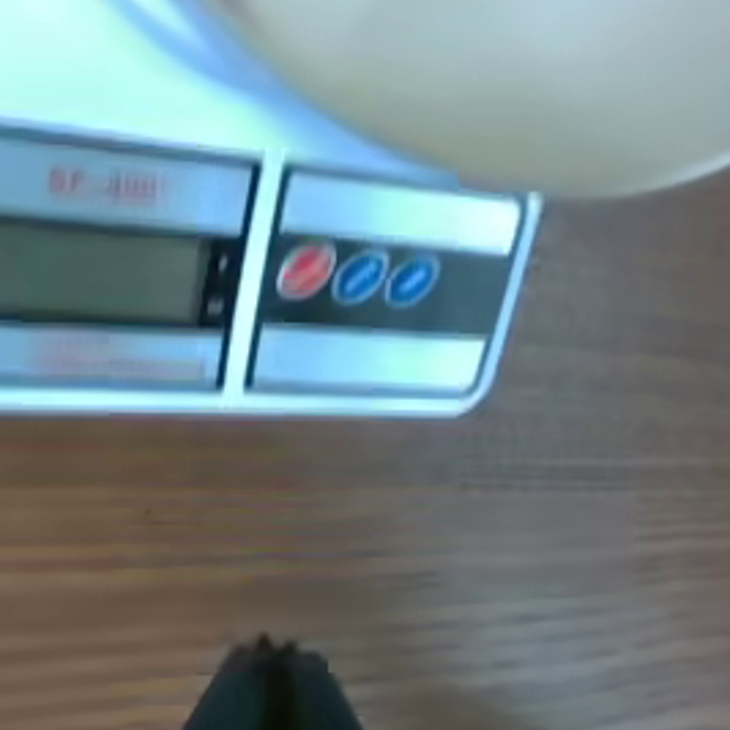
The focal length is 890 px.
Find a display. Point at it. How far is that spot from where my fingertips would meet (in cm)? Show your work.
Where the fingertips would meet: at (278, 693), depth ≈ 9.5 cm
Display: at (50, 272), depth ≈ 18.8 cm
Forward = object depth - fingertip depth = 18.8 - 9.5 = 9.3 cm
Right of the fingertips ≈ -4.9 cm
Down from the fingertips ≈ -5.7 cm
Total distance = √(forward² + right² + down²) = √(9.3² + (-4.9)² + (-5.7)²) = 12.0 cm
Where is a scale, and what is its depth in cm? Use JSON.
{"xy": [179, 255], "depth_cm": 19.7}
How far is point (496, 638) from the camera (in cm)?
29.1
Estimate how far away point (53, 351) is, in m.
0.195
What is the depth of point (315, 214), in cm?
20.5
